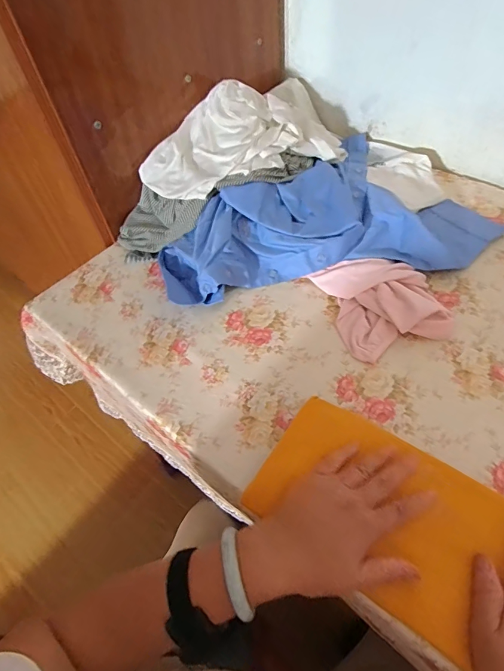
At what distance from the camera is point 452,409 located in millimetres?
459

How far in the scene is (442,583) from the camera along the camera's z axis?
0.346 m

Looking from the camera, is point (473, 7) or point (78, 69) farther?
point (473, 7)

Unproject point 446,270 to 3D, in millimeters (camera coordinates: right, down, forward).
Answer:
(292, -98, 588)

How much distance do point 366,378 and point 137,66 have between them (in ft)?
1.898

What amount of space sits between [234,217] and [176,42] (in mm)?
299

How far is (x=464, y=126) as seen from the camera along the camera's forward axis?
715 mm

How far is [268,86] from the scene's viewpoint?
2.701 ft

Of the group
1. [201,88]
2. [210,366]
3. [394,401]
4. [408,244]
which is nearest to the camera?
[394,401]

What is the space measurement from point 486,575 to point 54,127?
72.9cm

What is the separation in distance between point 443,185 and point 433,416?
47.5 centimetres

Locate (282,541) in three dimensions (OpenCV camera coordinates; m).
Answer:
(0.027, 0.183, 0.348)

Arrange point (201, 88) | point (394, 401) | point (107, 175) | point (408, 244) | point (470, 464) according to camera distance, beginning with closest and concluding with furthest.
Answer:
point (470, 464) → point (394, 401) → point (408, 244) → point (107, 175) → point (201, 88)

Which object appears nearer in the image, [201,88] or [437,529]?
[437,529]

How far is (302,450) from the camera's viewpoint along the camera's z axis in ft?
1.402

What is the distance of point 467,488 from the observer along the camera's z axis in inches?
15.43

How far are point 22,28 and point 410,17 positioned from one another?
2.006 ft

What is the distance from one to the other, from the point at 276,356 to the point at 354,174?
0.376 metres

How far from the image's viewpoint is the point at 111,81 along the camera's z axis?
0.575m

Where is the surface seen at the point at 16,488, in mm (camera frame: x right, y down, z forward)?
(-763, 495, 1274)

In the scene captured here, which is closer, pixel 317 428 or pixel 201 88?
pixel 317 428

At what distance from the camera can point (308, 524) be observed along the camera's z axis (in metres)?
0.353

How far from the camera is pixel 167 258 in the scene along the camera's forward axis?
2.091 feet
